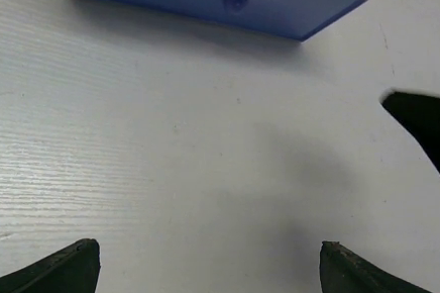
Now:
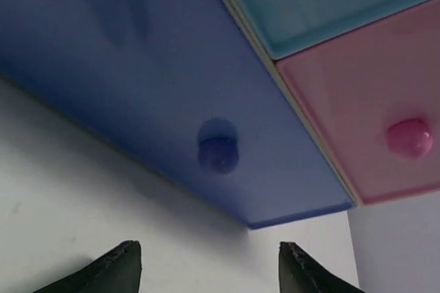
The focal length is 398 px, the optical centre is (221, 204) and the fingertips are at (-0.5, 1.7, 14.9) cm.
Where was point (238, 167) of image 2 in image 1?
[249, 3]
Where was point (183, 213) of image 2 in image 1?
[235, 44]
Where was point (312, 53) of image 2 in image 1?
out of view
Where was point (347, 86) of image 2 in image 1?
out of view
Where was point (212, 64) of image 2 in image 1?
out of view
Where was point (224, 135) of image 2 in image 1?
out of view
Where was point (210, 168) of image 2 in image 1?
[231, 10]
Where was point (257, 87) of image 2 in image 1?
out of view
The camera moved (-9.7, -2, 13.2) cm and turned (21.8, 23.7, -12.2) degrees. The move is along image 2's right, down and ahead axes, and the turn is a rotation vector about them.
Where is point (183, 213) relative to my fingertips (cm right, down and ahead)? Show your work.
In image 1: (235, 44)
Lens distortion: small
Corrected for the turn = (235, 44) rotated by (-21.8, -23.7, 12.2) degrees = (86, 188)
Disparity in x = 86 - 183 = -97 px
Pixels from centre = 86 - 221 = -135 px
Depth = (focal length × move right - pixels from centre × move ahead) / disparity = (398 × (-9.7) - (-135) × 13.2) / (-97) = (-3860.6 - (-1782)) / (-97) = -2078.6 / (-97) = 21.4 cm
Right of the camera = (x - centre x) × depth / focal length = (183 - 221) × 21.4 / 398 = -2.0 cm
Down from the camera = (y - centre y) × depth / focal length = (213 - 204) × 21.4 / 398 = 0.5 cm
From the fingertips = (right, down, depth) - fingertips = (-2.0, 0.5, 21.4) - (-0.5, 1.7, 14.9) = (-1.5, -1.2, 6.5) cm
Between the fingers? no
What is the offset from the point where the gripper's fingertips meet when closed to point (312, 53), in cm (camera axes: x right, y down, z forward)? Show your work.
In image 1: out of view, so can't triangulate
Estimated depth ≈ 13.5 cm
Right of the camera = (x - centre x) × depth / focal length = (312 - 221) × 13.5 / 398 = 3.1 cm
Down from the camera = (y - centre y) × depth / focal length = (53 - 204) × 13.5 / 398 = -5.1 cm
From the fingertips = (right, down, depth) - fingertips = (3.1, -5.1, 13.5) - (-0.5, 1.7, 14.9) = (3.6, -6.8, -1.4) cm
Between the fingers? no
